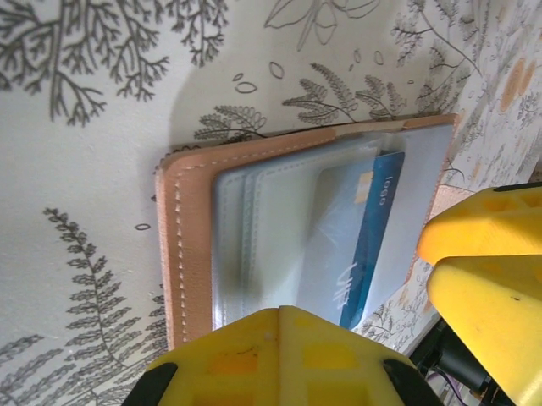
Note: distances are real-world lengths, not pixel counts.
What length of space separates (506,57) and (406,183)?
137mm

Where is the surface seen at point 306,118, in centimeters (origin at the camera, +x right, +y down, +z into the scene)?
(1.0, -2.5, 9.7)

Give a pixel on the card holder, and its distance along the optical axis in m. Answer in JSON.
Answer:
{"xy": [190, 254], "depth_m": 0.078}

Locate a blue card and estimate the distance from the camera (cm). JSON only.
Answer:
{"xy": [377, 237], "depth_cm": 14.1}

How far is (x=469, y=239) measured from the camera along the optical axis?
0.394 ft

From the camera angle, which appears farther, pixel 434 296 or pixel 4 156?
pixel 434 296

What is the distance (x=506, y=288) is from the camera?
0.084 meters

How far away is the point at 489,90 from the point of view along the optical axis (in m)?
0.211

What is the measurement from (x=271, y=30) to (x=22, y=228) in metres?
0.065

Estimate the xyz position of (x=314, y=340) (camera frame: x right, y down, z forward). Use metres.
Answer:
(0.009, 0.030, 0.072)

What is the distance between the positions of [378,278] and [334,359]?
0.314ft

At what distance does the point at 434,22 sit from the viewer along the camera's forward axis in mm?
128

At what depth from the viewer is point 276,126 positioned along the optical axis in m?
0.089

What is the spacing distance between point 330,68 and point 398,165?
0.057 metres

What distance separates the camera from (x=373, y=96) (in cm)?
11.7

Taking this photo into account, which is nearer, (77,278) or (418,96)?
(77,278)

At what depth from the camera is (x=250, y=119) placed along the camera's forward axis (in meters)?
0.082

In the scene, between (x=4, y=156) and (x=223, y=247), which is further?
(x=223, y=247)

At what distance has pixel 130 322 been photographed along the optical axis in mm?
79
